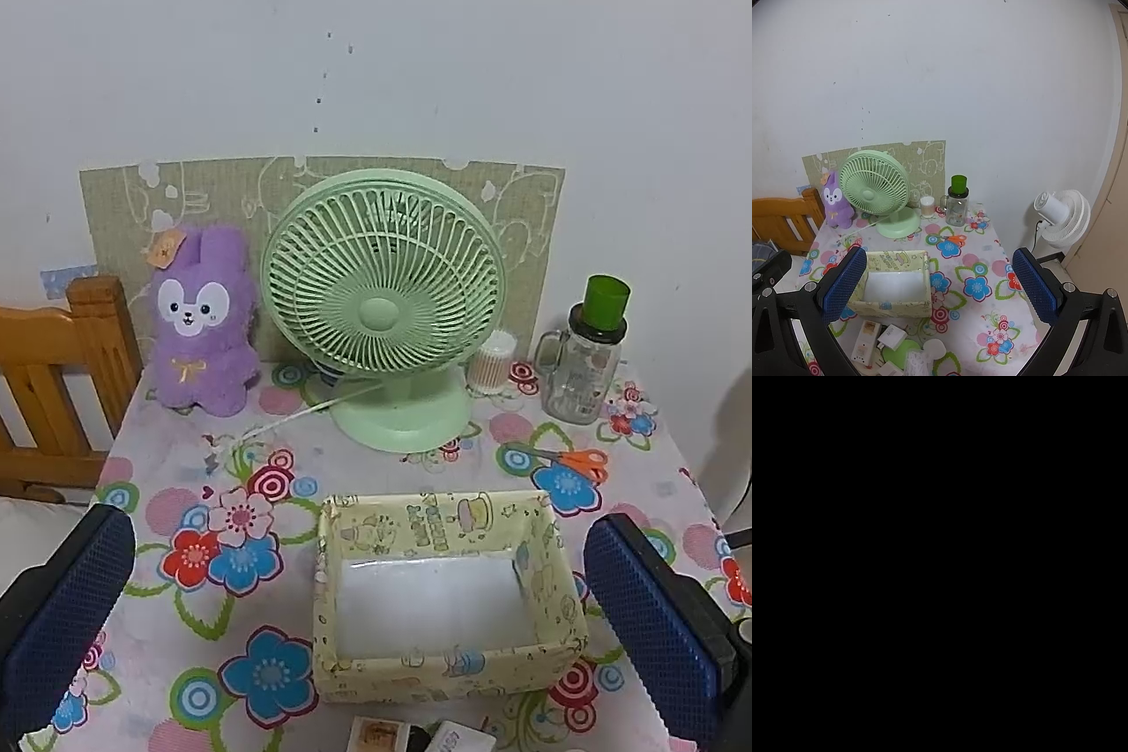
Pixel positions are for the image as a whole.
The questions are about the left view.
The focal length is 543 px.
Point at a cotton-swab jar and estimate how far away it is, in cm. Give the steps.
Location: (495, 364)
Edges: (480, 395), (501, 331)
Size in the image = sqrt((501 - 480)**2 + (395 - 331)**2) = 67 px
True size ~ 8.9 cm
Distance from the camera = focal length * true size / size in the image = 543 * 8.9 / 67 = 72.1 cm
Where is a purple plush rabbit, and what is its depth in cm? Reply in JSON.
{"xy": [199, 323], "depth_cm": 60.4}
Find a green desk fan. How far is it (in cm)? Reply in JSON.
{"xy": [384, 311], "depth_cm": 45.2}
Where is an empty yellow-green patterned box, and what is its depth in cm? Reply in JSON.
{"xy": [443, 588], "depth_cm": 46.0}
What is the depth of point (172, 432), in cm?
63.1
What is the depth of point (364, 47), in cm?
51.6
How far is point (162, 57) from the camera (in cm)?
50.5
